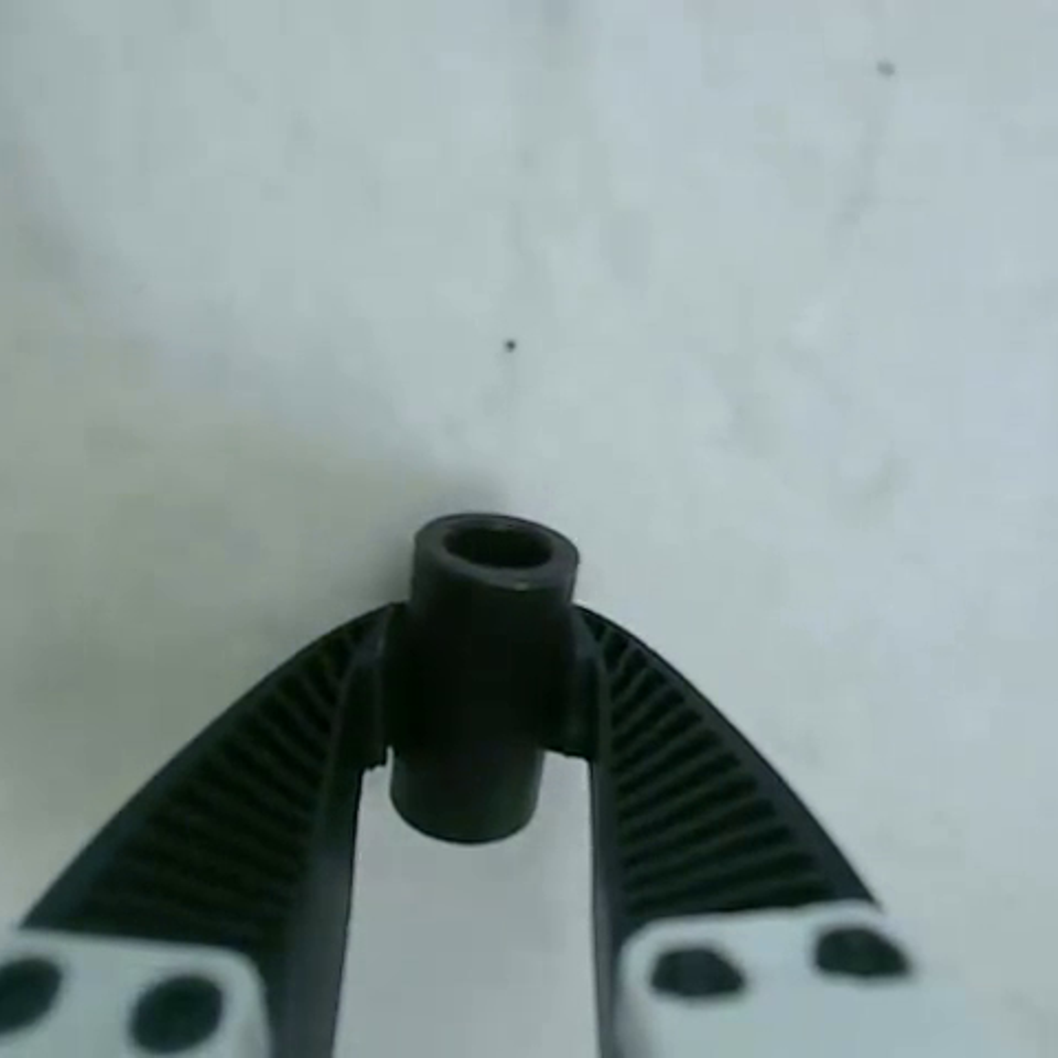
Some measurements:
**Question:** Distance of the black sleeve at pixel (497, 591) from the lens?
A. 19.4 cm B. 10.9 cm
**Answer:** B

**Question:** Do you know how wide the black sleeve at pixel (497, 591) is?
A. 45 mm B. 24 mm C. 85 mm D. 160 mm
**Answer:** B

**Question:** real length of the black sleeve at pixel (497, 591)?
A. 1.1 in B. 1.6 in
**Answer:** B

